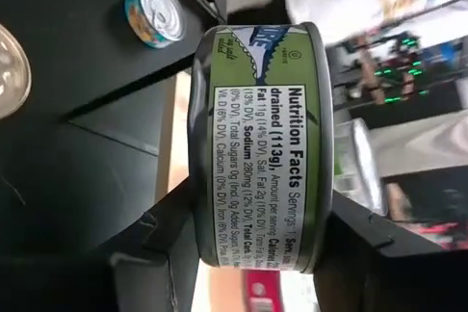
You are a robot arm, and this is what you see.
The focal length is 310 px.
(1) How far off is the green-labelled round metal tin at pixel (263,143) from whoever took this picture? (Unit: inches) A rough figure will do. Number only.
Solution: 3
(2) What's the real length of the green-labelled round metal tin at pixel (263,143), longest dimension? (Unit: inches) A rough figure will do. Number only.
Solution: 3
(3) Does the width of the green-labelled round metal tin at pixel (263,143) exceed 0.9in? (yes/no)
Solution: Yes.
